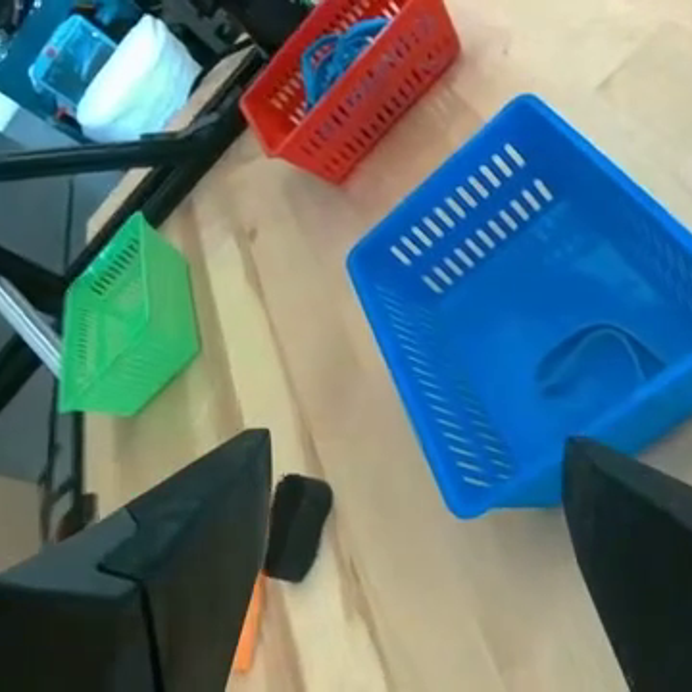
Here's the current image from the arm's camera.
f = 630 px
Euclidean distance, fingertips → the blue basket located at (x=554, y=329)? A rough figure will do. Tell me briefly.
The blue basket is 0.19 m away.
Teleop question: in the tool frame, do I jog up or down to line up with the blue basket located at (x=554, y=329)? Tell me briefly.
It's down.
